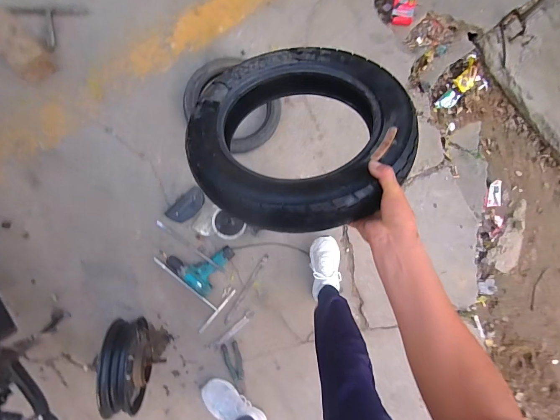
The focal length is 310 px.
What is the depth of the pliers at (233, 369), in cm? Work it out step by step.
Opposite edges: (225, 344), (241, 393)
Actual size parallel to the image plane: about 18.5 cm
Size in the image = sqrt((241 - 225)^2 + (393 - 344)^2) = 52 px
Distance from the camera = focal length * actual size / size in the image = 310 * 18.5 / 52 = 110.3 cm
